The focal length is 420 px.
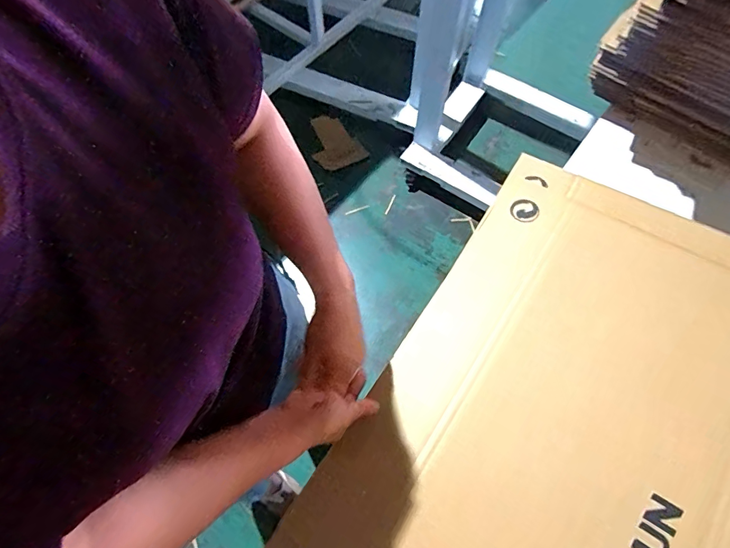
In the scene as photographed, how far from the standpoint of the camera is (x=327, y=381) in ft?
1.483

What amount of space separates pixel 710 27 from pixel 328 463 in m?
0.841

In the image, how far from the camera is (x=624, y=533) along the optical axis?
0.456 m

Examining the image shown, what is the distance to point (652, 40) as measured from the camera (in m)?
0.717

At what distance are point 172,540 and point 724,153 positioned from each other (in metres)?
1.065

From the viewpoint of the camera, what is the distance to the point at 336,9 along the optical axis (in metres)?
1.942

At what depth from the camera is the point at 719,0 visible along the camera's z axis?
1.974ft

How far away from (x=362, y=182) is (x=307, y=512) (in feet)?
4.422

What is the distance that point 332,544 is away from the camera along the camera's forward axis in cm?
46.9

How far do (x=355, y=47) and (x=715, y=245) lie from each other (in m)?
1.675

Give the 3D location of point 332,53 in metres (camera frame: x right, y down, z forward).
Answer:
(-0.143, -0.966, 1.839)

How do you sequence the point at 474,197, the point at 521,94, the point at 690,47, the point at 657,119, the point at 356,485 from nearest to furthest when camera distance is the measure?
the point at 356,485 → the point at 690,47 → the point at 657,119 → the point at 474,197 → the point at 521,94

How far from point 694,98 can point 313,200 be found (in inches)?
30.05

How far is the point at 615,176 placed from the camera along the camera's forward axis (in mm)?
874

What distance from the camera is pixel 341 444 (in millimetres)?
512

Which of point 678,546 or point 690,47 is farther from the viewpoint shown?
point 690,47

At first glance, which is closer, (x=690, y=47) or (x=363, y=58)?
(x=690, y=47)

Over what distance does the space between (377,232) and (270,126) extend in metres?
1.189

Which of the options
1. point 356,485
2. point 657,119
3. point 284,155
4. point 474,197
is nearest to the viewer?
point 284,155

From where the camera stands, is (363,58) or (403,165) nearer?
(403,165)

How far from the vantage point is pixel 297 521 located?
485mm

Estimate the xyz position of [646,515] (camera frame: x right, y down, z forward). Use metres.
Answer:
(0.305, 0.262, 0.458)

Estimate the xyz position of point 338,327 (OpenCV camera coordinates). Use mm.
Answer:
(-28, 56, 443)
